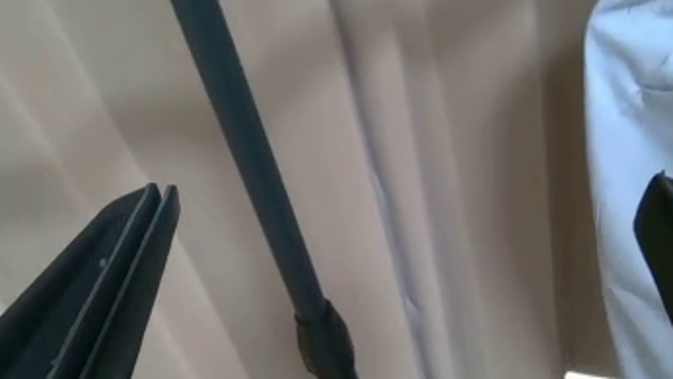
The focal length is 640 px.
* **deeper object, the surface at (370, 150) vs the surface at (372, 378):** the surface at (372, 378)
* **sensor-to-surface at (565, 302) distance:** 97.6cm
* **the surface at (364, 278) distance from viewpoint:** 75.2cm
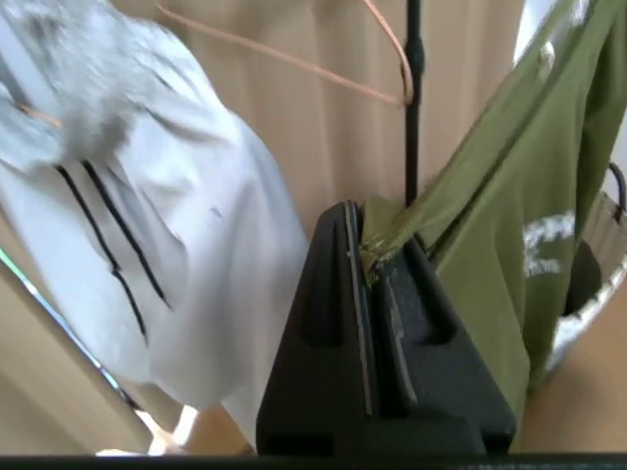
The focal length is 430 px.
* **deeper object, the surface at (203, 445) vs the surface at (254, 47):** the surface at (203, 445)
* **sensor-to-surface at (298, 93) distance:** 83.1cm
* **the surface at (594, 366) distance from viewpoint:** 105.1cm
